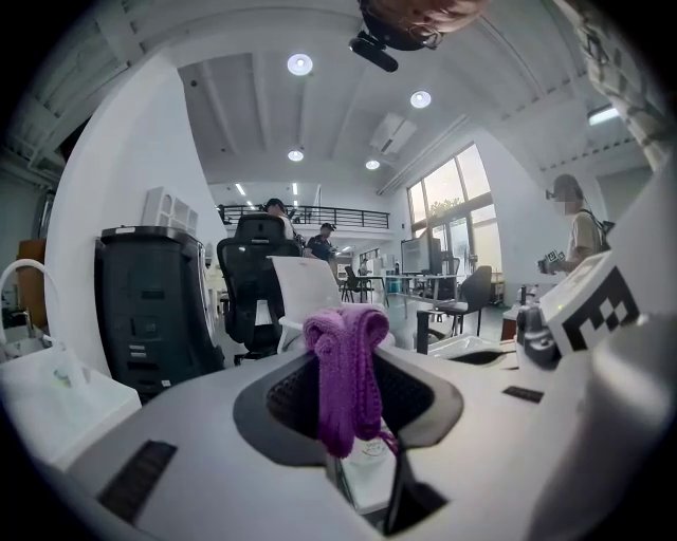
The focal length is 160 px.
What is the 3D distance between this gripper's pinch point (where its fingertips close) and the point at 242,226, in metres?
0.966

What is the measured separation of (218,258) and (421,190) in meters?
6.345

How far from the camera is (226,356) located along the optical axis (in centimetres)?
119.8

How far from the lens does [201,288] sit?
83.4 cm

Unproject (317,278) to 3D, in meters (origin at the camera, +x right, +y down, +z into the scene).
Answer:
(-0.148, 0.053, 1.006)

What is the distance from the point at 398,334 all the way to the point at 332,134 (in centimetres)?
611.4

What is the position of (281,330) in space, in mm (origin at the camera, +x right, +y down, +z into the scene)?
(-368, 375, 928)

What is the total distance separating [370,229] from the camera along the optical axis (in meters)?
6.292

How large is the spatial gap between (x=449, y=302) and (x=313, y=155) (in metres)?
6.433

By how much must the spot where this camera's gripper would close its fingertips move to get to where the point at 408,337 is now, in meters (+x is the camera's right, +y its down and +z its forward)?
(0.842, 0.798, 1.730)

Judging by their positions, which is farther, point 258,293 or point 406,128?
point 406,128

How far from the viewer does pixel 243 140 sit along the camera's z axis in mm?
4002

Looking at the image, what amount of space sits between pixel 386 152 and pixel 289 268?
560.1 cm

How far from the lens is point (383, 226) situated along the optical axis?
6.469 meters

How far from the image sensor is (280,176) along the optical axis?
5383 mm

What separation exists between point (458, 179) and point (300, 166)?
17.823ft

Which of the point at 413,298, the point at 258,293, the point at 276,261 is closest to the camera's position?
the point at 276,261

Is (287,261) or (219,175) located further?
(219,175)

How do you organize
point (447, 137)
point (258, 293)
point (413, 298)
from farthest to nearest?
point (447, 137)
point (413, 298)
point (258, 293)

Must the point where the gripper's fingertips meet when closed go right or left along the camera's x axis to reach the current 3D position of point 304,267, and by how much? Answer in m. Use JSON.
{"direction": "left", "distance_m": 0.231}

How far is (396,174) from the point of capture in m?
5.297

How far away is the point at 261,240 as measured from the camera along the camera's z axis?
0.836 meters

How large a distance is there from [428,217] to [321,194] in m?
4.139

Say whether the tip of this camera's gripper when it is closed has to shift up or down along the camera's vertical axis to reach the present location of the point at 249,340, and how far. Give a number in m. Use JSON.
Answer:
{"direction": "down", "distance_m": 0.365}

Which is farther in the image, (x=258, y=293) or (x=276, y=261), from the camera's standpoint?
(x=258, y=293)

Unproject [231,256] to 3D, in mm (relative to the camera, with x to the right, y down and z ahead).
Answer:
(-623, -79, 802)

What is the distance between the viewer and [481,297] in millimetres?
1158
